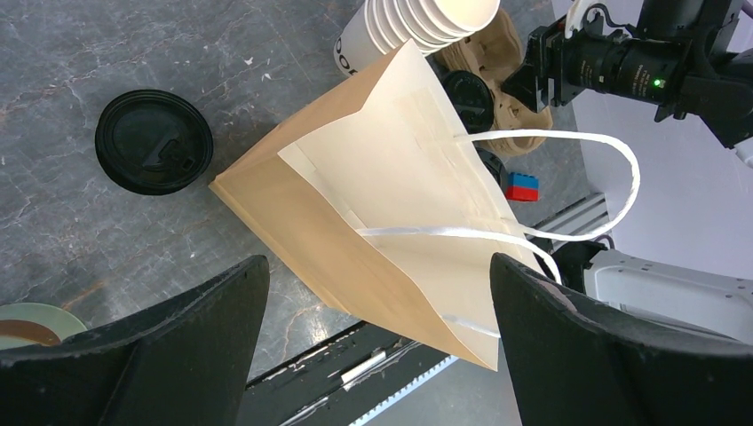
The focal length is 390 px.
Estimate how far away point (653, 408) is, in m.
0.06
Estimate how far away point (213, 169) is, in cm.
42.2
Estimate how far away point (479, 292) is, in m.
0.26
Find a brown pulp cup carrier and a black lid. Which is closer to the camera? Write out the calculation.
Brown pulp cup carrier: at (487, 53), depth ~ 57.5 cm
Black lid: at (153, 139), depth ~ 35.3 cm
Compare the depths: 35.3 < 57.5
Closer: black lid
